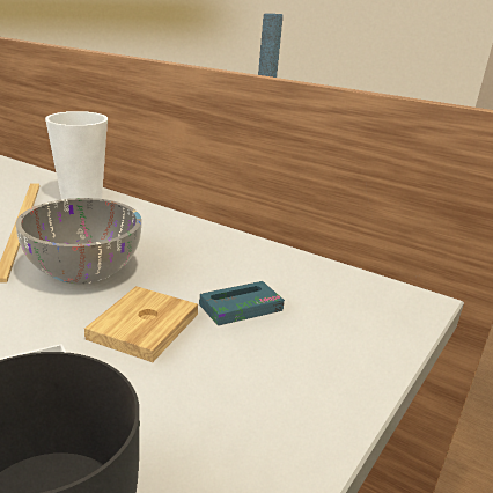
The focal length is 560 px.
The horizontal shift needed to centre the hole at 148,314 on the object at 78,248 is 4.5 inches.
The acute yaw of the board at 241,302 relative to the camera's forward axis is 58°.
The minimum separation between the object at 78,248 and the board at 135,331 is 1.0 inches.
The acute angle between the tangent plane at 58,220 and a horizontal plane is 75°.
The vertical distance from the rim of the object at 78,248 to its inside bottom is 1.7 inches.
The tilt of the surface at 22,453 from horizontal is 79°.
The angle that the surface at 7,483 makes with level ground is 0°.
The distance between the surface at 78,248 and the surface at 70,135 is 8.3 inches.
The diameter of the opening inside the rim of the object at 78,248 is 4.0 inches.
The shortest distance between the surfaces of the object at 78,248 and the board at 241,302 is 2.9 inches.
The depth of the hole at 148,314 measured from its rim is 0.2 inches.
